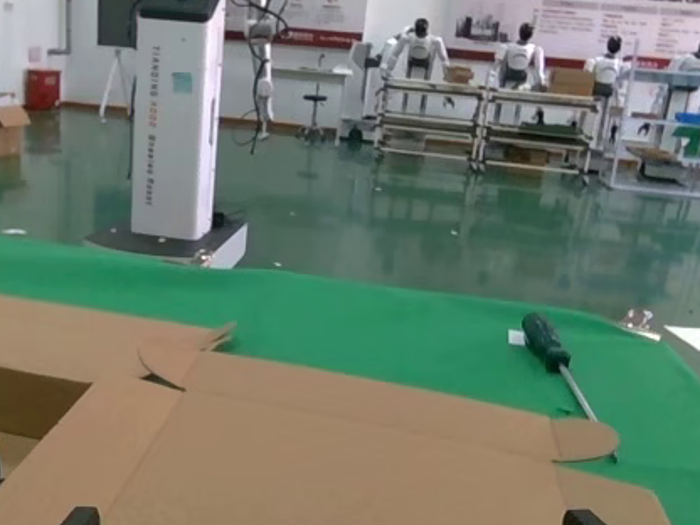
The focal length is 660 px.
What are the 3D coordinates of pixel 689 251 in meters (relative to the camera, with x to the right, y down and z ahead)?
(2.101, -0.070, 4.321)

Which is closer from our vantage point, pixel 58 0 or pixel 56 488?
pixel 56 488

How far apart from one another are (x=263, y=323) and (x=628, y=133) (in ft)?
20.359

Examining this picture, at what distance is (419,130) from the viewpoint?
20.589ft

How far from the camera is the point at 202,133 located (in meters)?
2.448

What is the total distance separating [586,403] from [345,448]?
10.37 inches

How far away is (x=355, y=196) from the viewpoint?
4828 mm

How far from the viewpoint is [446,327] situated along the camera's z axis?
73.5 cm

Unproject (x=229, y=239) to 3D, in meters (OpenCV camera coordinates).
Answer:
(-0.505, -0.095, 2.728)

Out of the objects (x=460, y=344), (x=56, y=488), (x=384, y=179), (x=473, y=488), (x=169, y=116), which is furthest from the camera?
(x=384, y=179)

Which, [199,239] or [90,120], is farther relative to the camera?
[90,120]

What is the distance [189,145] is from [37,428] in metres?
2.116

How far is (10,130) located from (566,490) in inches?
216.97

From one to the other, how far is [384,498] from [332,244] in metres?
3.347

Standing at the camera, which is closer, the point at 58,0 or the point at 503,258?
the point at 503,258

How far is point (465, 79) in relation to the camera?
6254 mm

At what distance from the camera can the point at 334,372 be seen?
1.974ft

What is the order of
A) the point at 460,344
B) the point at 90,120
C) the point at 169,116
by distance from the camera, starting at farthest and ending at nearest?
the point at 90,120, the point at 169,116, the point at 460,344

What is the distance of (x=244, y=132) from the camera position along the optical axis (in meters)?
6.319

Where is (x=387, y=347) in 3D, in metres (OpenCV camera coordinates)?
(0.036, 0.085, 0.668)

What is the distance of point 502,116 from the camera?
20.058ft

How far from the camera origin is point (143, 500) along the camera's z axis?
0.349m

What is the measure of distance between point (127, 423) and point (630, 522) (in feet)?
1.010
